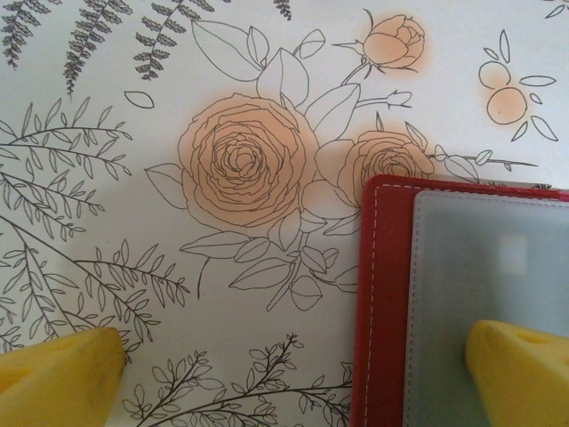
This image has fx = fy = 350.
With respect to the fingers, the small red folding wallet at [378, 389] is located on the right.
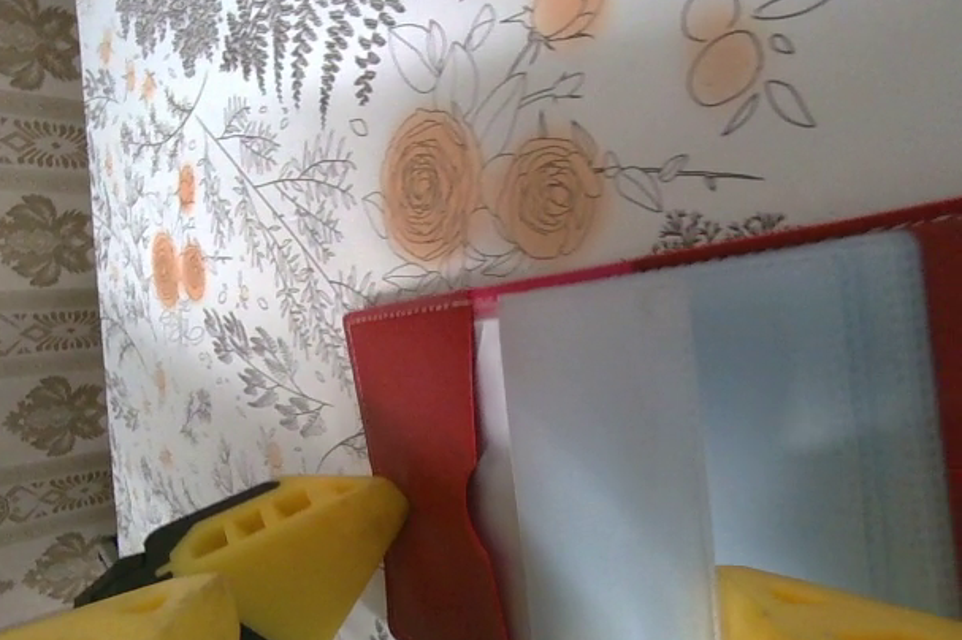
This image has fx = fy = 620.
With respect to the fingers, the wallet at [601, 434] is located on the right.
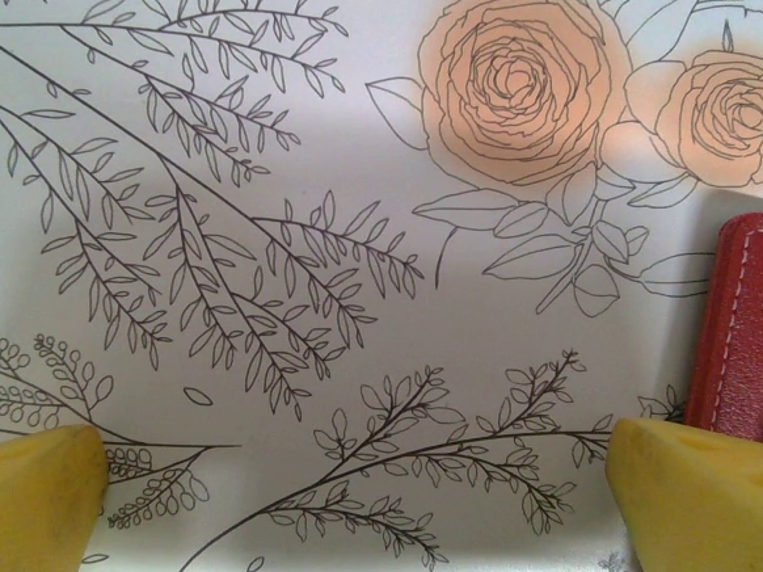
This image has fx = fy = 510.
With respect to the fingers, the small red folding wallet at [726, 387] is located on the right.
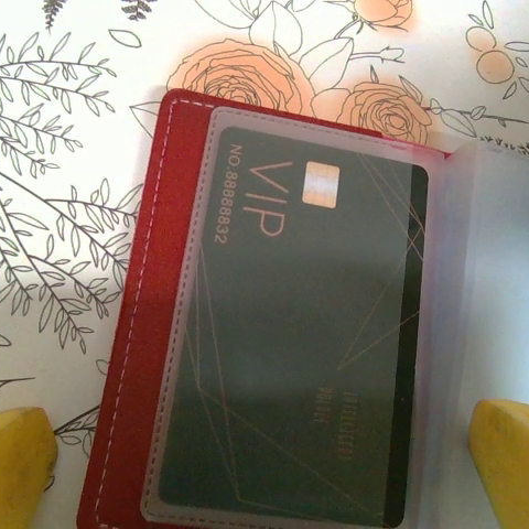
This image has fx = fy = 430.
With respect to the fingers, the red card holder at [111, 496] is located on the left.
